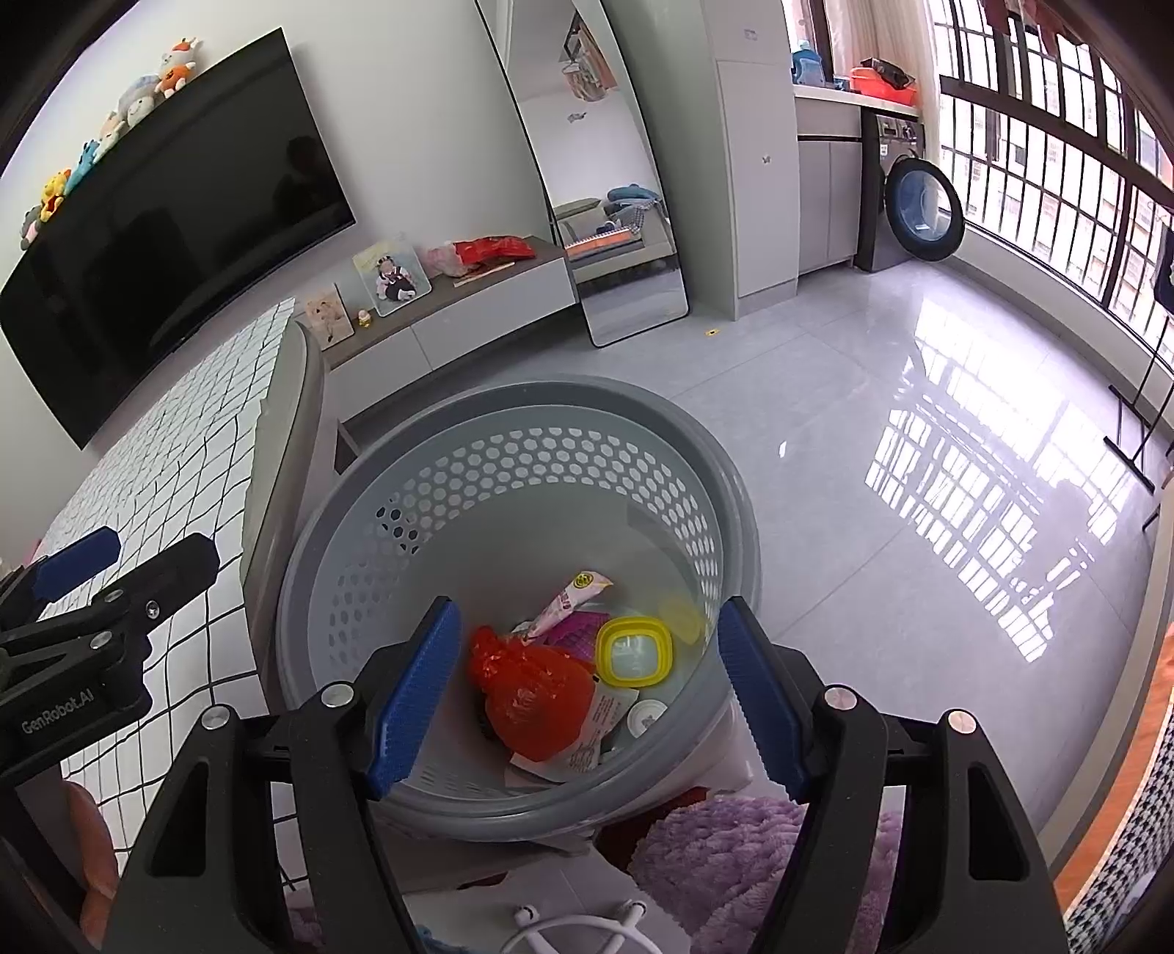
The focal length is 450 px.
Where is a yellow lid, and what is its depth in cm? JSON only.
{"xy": [633, 647], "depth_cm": 41.6}
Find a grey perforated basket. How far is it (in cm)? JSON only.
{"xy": [503, 492], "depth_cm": 34.7}
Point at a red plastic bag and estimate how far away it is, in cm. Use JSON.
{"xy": [540, 690], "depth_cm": 29.2}
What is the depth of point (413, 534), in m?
0.322
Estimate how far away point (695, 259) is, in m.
1.495
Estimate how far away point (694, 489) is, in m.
0.236
